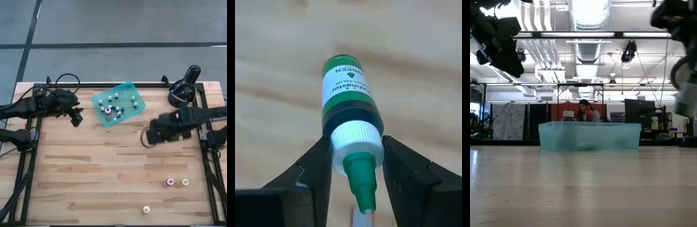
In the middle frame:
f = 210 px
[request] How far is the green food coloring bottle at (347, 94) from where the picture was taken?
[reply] About 0.120 m
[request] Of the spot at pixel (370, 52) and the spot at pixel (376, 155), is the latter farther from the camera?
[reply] No
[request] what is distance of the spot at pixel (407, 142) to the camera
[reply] About 0.266 m
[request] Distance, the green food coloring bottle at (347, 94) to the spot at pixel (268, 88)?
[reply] About 0.180 m
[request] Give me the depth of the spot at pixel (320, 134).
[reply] About 0.276 m
